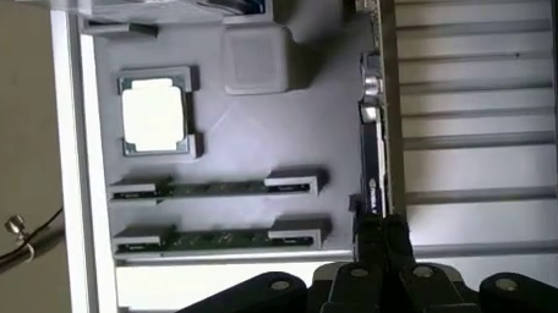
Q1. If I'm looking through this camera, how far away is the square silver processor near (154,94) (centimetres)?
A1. About 33 centimeters.

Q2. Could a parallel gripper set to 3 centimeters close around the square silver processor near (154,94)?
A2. Nope.

